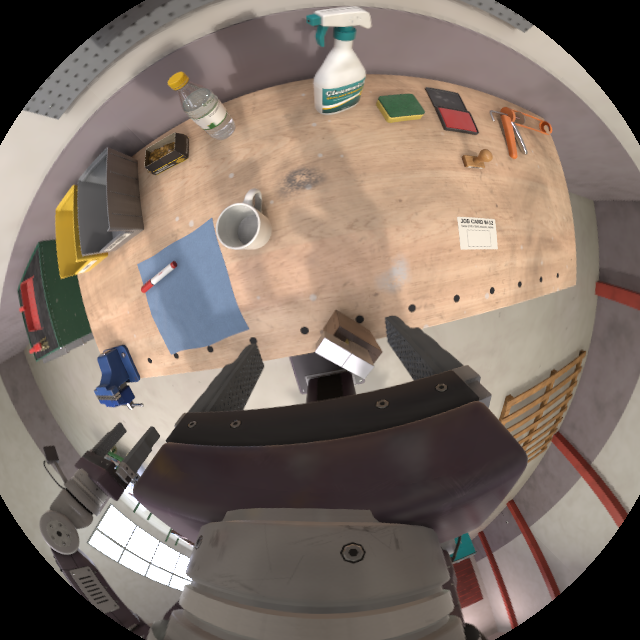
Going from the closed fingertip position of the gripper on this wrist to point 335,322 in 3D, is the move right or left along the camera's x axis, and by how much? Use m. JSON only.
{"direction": "right", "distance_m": 0.026}

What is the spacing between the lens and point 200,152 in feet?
1.15

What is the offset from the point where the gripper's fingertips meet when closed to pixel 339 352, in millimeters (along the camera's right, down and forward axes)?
(25, 25, 118)

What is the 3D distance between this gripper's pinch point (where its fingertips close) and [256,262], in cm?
31.0

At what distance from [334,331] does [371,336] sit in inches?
3.90

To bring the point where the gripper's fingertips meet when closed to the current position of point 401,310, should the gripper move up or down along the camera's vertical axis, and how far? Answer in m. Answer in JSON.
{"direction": "up", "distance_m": 0.041}

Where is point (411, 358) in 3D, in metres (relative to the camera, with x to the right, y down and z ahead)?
(0.054, 0.023, 0.120)

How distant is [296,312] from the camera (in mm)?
458

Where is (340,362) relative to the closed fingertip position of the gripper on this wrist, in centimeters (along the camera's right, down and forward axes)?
(2.7, 4.0, 12.3)

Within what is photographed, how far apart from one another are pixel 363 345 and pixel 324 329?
4.32 inches

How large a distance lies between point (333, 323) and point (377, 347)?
0.09m

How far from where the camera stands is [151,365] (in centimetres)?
50.9

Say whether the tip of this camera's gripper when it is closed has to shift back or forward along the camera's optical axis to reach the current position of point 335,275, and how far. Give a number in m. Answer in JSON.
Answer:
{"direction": "forward", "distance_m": 0.250}

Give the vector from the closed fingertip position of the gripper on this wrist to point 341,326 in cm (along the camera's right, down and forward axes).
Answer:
(3.3, -1.0, 16.7)

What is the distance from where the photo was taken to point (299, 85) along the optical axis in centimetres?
29.9

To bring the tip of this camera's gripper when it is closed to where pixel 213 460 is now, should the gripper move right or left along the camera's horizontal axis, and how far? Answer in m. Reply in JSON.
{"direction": "left", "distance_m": 0.033}

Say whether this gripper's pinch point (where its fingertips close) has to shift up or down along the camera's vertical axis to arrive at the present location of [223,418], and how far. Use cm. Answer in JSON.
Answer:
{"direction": "down", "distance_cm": 1.7}

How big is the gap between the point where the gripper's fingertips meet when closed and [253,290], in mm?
308

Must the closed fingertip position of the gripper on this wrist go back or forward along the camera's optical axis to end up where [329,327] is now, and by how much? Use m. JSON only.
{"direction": "forward", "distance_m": 0.227}

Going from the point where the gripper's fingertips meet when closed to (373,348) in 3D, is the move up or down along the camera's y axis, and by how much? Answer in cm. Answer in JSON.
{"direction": "down", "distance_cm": 2.8}
